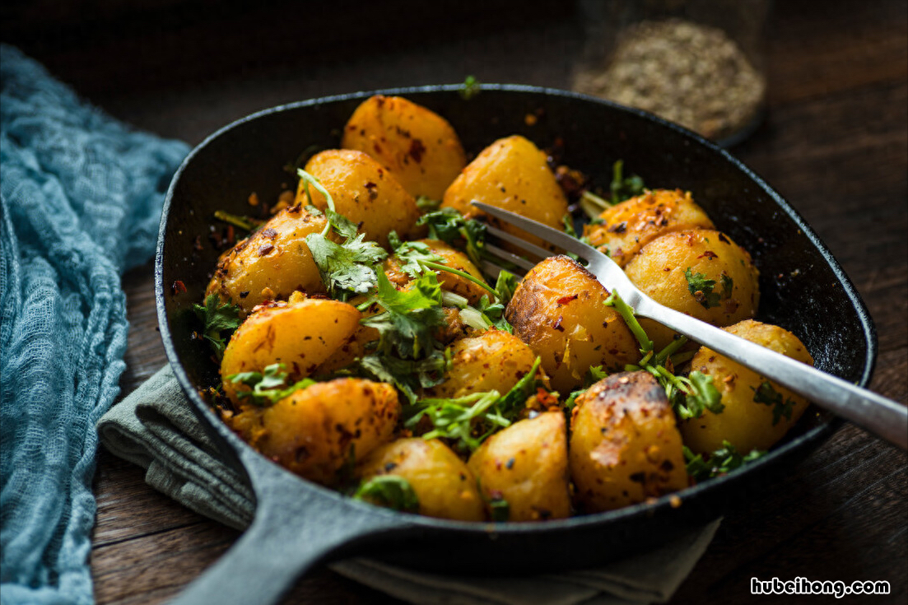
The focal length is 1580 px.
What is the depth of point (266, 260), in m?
0.57
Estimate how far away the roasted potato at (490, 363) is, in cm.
54.8
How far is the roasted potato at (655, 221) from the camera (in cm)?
60.5
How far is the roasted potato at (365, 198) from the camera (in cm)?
60.1
